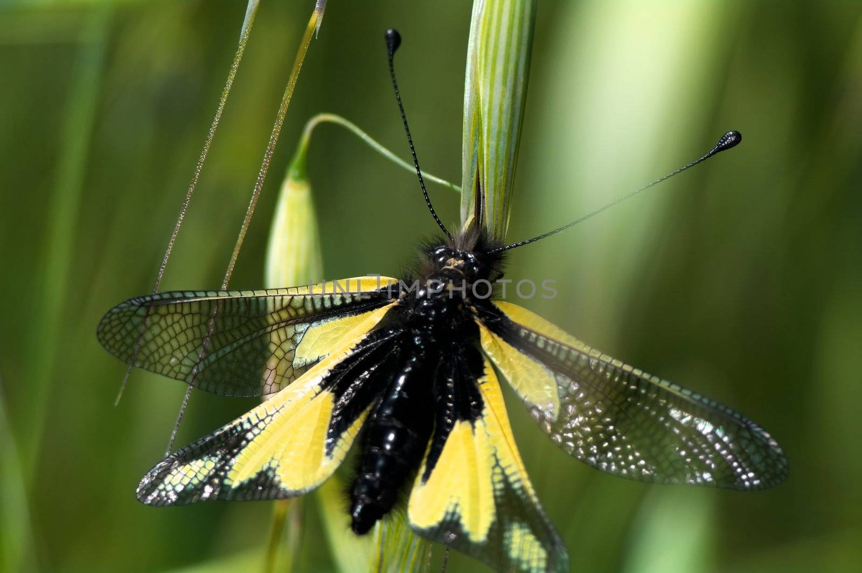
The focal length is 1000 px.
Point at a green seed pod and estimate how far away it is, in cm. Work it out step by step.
Location: (294, 230)
Edge pixels: (291, 285), (303, 137)
Apparent size = sqrt((303 - 291)**2 + (285 - 137)**2) = 148 px
Actual size ~ 1.1 cm
Distance from the camera = focal length * actual size / apparent size = 1000 * 1.1 / 148 = 7.4 cm
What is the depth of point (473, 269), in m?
0.07
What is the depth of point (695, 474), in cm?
5.9
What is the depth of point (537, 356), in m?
0.07
